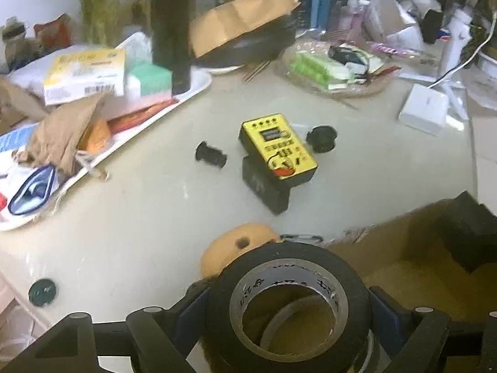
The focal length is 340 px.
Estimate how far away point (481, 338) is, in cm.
8.3
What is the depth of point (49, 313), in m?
0.232
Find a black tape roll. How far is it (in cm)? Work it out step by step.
Position in the image: (275, 263)
Edges: (207, 309), (370, 318)
Apparent size = √((370 − 207)² + (318 − 309)²) = 163 px
True size ≈ 6.6 cm
Distance from the camera = focal length × true size ÷ apparent size = 340 × 6.6 ÷ 163 = 13.8 cm
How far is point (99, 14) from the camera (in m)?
0.421
